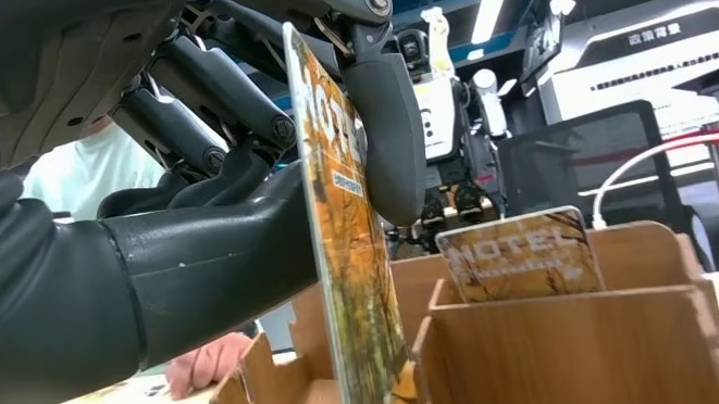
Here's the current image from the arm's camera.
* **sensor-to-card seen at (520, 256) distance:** 200 millimeters
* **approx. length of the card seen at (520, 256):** 57 millimeters
